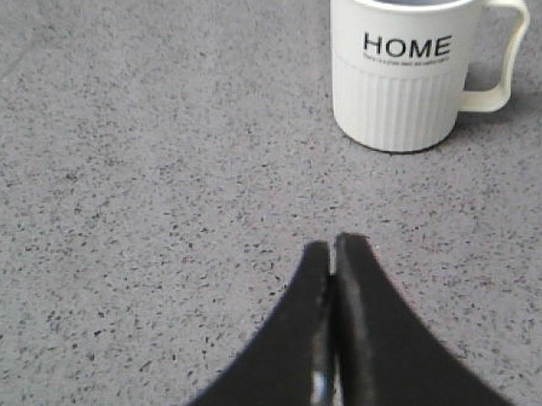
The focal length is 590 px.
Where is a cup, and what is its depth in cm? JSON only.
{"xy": [419, 18], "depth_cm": 28.5}
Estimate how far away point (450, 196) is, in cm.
31.8
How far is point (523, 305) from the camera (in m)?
0.267
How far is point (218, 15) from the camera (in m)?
0.462
